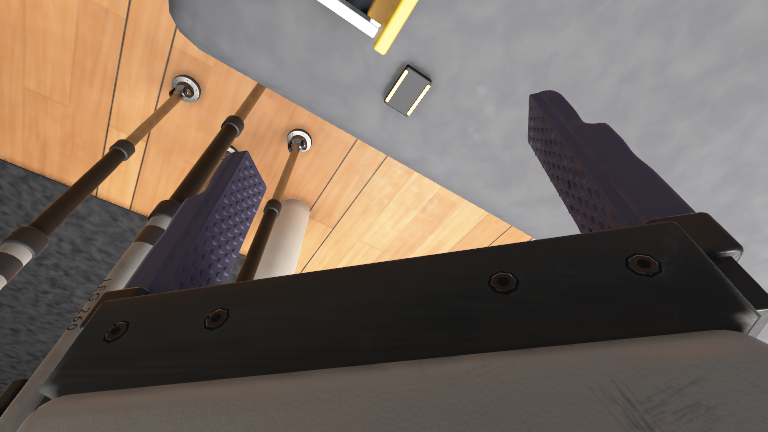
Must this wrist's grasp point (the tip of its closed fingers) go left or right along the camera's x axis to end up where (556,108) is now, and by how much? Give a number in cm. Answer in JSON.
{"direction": "right", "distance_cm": 5.6}

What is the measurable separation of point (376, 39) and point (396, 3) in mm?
32

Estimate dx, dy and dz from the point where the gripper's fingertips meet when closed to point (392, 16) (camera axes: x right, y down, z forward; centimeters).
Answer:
(0.6, -13.6, 15.5)

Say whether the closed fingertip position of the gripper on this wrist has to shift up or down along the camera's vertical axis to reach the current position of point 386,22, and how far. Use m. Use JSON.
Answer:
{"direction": "up", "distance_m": 0.136}

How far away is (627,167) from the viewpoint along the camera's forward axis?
0.09m

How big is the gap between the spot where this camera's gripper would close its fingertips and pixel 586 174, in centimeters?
7.7

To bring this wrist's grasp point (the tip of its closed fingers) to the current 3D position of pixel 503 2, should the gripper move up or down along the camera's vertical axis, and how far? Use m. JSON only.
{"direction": "up", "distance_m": 0.213}

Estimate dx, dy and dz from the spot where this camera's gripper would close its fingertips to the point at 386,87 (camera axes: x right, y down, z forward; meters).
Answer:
(0.003, -0.139, 0.333)

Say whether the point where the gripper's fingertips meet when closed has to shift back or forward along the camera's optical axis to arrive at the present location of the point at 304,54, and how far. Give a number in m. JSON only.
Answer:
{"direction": "forward", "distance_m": 0.308}

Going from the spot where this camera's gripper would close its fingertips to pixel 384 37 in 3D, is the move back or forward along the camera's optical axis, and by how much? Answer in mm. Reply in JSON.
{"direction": "forward", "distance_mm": 164}

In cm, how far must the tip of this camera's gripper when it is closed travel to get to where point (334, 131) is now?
134.3

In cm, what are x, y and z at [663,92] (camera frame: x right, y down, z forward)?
(36.5, -16.1, 48.4)

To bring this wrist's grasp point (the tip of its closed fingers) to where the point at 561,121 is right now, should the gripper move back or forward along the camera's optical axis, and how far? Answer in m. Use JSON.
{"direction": "back", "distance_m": 0.034}

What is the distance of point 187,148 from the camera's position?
1498 mm

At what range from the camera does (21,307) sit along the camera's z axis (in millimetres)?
2170

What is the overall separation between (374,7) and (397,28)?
0.05 m

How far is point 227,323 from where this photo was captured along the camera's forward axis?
65mm

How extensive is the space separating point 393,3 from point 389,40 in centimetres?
4.9

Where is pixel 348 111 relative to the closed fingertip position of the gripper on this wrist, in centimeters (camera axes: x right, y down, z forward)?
(-4.9, -11.4, 35.7)

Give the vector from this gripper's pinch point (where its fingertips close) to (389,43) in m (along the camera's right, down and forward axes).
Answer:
(0.004, -0.119, 0.168)
